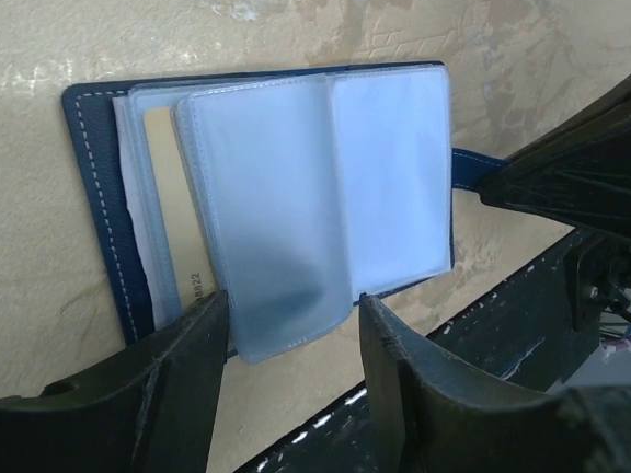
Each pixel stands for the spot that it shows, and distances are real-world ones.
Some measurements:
I want to know how far the spot at pixel (x=176, y=263) is from the spot at pixel (x=127, y=118). 4.8cm.
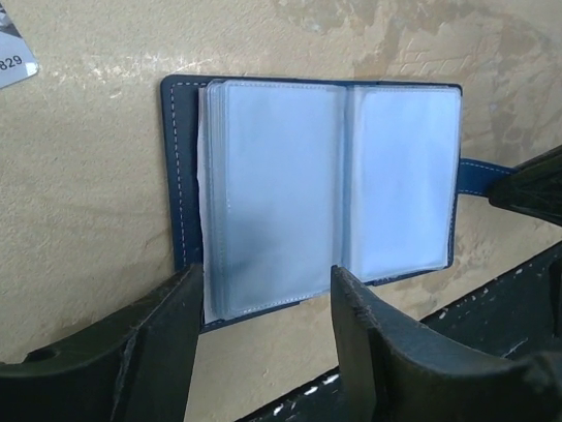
I want to know how far the spot at pixel (x=210, y=177) is from the spot at pixel (x=326, y=206). 5.7cm.
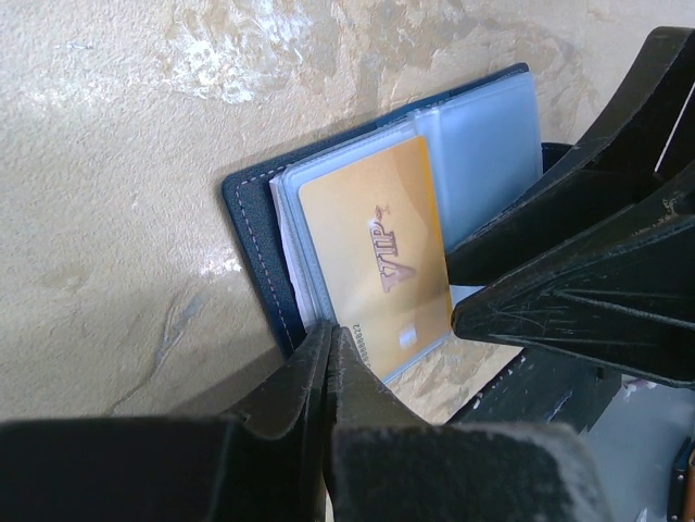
I want to know how far the spot at pixel (x=402, y=164) is from the spot at pixel (x=91, y=243). 9.8cm.
